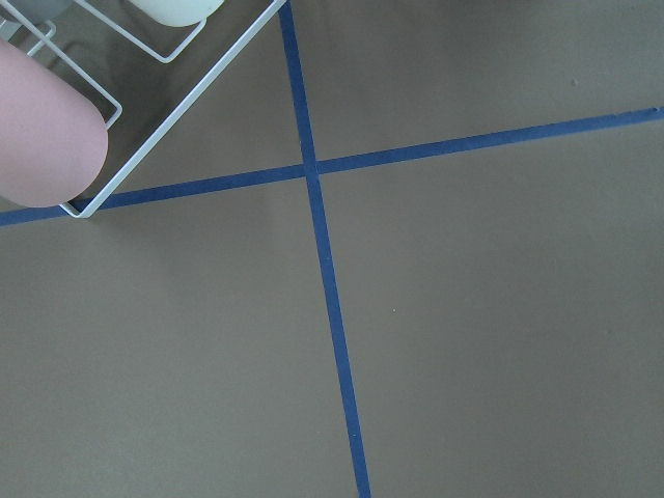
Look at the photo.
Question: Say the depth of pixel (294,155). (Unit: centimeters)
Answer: 36.3 cm

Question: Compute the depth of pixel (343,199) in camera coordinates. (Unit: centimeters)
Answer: 36.6 cm

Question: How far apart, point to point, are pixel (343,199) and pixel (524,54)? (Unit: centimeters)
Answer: 17.5 cm

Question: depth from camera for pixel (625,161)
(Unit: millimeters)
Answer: 370 mm

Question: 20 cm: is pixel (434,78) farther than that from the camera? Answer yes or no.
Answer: yes

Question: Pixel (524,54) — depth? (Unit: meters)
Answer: 0.364 m

